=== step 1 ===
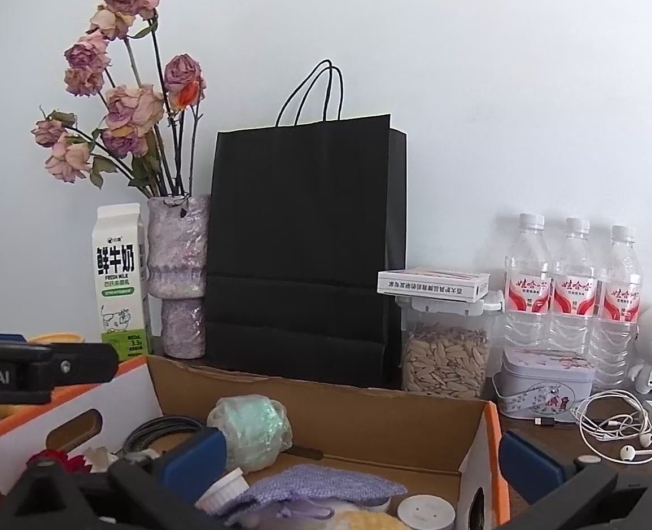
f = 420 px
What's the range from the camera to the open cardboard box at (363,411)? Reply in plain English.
31.5 cm, roughly.
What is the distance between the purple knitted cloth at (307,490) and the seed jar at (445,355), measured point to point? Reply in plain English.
Best guess: 29.0 cm.
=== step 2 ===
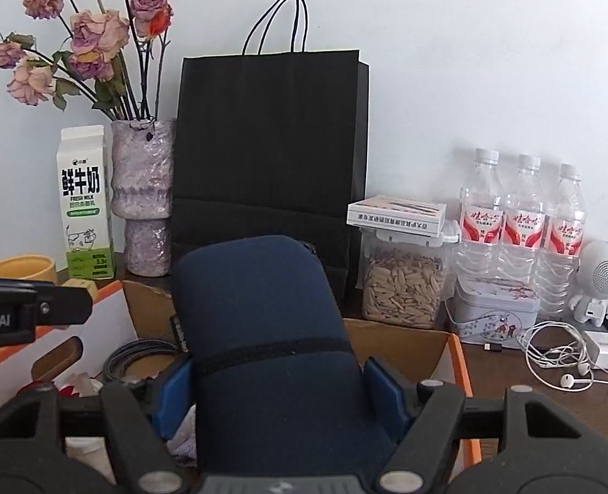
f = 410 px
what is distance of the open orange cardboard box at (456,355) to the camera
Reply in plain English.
Estimated at 28.7 cm.
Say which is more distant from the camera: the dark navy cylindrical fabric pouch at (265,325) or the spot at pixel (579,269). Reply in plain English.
The spot at pixel (579,269) sits farther back.
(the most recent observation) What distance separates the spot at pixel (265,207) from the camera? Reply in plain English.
Close to 51.2 cm.
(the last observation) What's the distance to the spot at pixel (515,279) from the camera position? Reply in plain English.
I'd say 49.6 cm.
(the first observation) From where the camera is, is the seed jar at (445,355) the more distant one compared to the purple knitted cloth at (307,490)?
yes
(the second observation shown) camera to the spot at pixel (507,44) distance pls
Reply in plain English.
47.1 cm.
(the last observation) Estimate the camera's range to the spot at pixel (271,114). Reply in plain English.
Around 48.7 cm.
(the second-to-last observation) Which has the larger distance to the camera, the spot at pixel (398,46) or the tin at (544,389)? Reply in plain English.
The spot at pixel (398,46) lies farther out.
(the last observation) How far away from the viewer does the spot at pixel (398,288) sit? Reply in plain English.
That's 47.7 cm.
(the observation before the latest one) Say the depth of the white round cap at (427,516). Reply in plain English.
23.3 cm or so.
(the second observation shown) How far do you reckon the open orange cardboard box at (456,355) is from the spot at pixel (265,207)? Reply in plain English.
Best guess: 30.7 cm.
